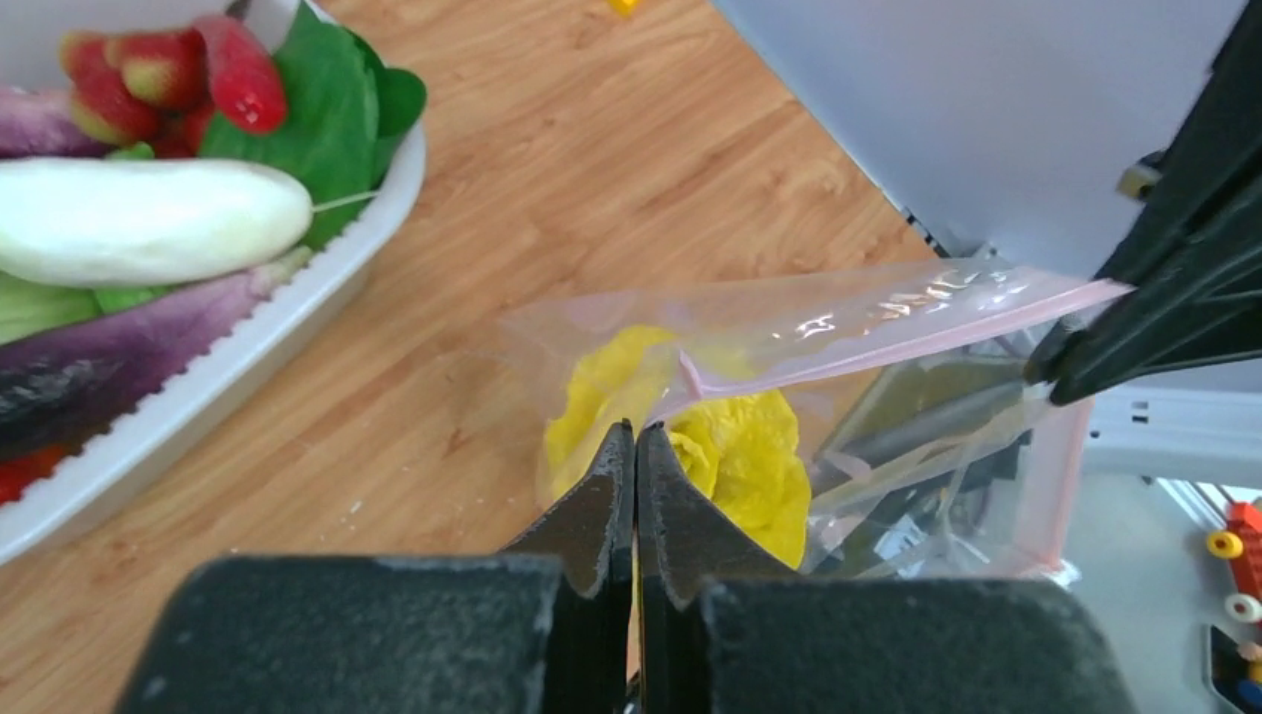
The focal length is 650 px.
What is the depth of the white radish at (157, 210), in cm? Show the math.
Real size ≈ 5.3 cm
Edge pixels: (157, 161), (157, 284)
Size in pixels = 284 - 161 = 123 px
Distance from the camera = focal length × real size / size in pixels = 650 × 5.3 / 123 = 28.0 cm
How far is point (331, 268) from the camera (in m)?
0.31
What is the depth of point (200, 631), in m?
0.03
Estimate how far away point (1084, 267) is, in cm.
67.8
